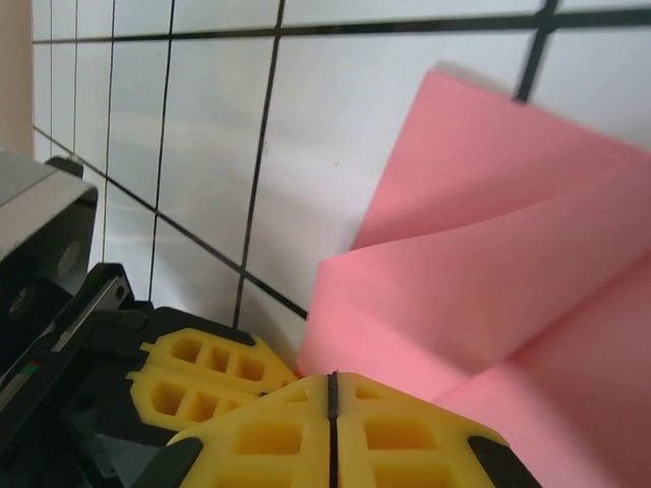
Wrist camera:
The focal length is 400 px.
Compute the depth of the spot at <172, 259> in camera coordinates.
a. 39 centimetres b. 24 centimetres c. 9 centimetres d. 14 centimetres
b. 24 centimetres
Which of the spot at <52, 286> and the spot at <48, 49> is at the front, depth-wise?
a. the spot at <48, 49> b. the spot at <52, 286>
b. the spot at <52, 286>
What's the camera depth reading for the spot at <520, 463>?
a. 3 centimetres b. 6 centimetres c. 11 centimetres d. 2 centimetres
b. 6 centimetres
